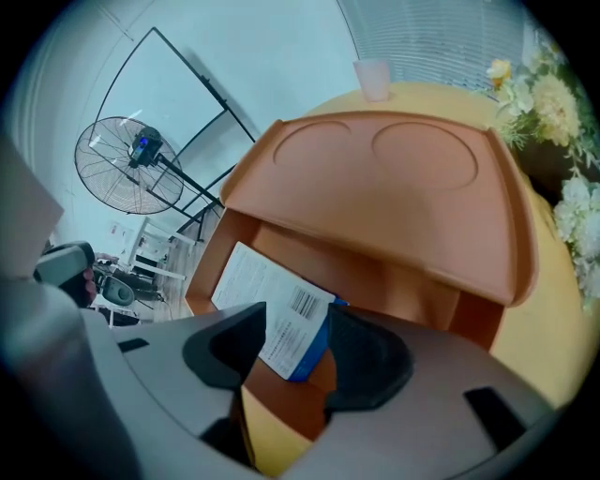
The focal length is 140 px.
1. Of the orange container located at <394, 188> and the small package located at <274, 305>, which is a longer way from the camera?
the small package
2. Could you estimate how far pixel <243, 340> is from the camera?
6 cm
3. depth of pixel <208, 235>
170 cm
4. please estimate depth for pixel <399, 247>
7 cm
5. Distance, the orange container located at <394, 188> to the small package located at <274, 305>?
13 cm
